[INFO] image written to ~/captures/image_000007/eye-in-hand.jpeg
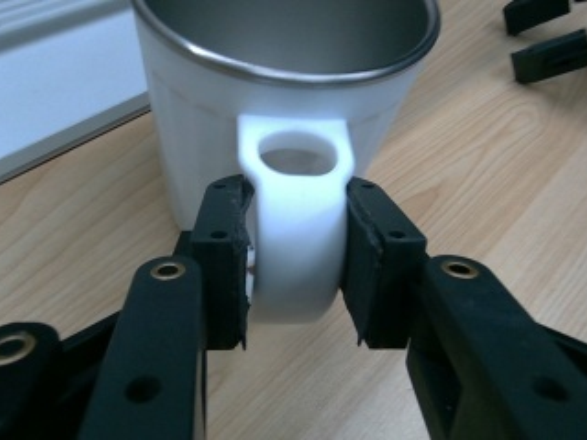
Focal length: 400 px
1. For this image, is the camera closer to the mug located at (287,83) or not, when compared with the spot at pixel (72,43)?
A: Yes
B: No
A
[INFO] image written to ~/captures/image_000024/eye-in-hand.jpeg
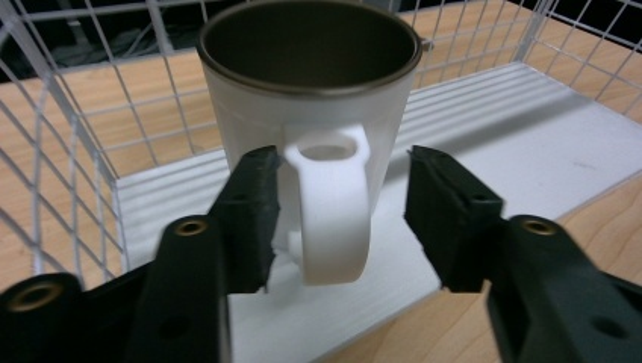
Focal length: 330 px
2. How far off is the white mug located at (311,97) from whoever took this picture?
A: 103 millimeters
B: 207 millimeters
A
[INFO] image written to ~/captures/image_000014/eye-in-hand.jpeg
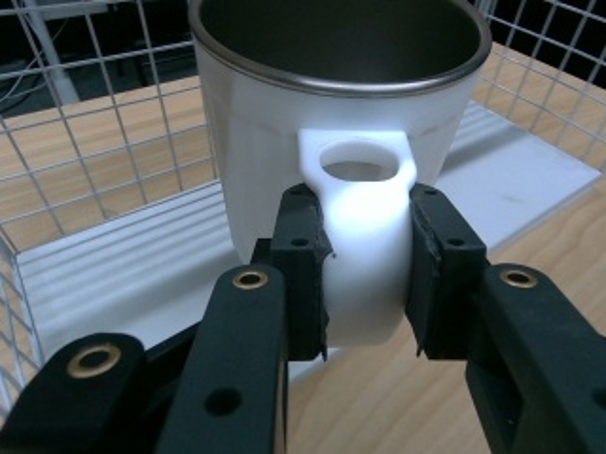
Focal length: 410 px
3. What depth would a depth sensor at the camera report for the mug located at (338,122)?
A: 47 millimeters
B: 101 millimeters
B
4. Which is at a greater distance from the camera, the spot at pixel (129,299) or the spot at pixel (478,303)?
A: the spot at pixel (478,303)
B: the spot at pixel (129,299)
B
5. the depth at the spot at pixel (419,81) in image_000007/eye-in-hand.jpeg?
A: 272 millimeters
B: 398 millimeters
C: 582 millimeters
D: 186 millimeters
A
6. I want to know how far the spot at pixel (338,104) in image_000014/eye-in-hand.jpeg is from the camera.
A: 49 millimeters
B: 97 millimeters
B
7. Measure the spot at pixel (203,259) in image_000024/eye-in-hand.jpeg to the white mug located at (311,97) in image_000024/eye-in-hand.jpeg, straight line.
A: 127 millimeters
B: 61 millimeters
B
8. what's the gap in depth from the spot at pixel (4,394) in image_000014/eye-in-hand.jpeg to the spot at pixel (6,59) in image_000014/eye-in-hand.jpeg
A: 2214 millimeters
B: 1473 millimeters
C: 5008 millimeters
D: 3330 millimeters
B
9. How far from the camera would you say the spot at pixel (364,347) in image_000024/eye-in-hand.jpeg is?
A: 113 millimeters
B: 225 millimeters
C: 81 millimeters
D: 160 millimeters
D
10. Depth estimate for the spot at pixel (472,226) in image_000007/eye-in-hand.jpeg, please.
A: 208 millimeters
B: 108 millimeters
A
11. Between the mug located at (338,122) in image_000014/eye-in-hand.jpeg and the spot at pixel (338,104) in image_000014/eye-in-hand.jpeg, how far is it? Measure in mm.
5 millimeters
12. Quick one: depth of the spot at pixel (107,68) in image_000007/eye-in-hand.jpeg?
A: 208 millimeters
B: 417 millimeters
A
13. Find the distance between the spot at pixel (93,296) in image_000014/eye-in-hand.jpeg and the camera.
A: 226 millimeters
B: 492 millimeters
A
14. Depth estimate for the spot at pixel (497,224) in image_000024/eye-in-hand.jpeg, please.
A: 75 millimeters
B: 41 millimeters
A
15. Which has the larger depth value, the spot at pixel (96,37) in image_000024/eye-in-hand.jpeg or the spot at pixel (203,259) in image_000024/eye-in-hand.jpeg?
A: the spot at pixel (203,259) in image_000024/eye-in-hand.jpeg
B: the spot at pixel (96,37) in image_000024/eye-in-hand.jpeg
B
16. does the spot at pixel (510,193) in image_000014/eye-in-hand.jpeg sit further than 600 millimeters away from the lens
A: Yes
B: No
B
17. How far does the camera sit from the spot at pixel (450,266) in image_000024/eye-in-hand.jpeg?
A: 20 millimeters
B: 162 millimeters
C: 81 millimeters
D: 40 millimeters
C
